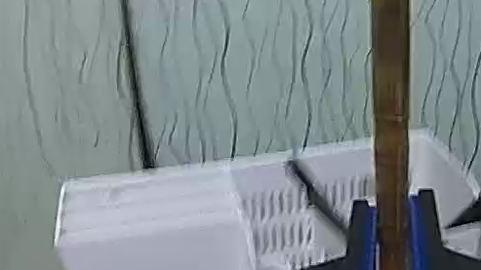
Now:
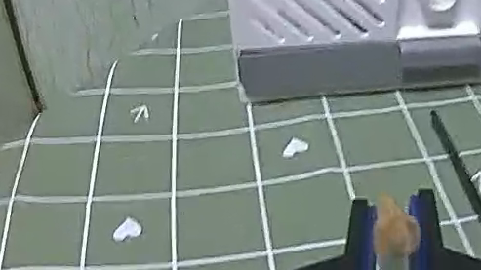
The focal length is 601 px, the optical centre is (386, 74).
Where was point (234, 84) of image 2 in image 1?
out of view
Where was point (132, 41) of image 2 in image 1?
out of view
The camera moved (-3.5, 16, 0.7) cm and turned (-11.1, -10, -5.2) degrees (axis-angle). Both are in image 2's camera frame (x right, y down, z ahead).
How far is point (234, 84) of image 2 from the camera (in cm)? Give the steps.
In image 1: out of view, so can't triangulate
Depth: about 40.2 cm
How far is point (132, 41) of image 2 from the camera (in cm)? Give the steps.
In image 1: out of view, so can't triangulate
Depth: about 84.0 cm
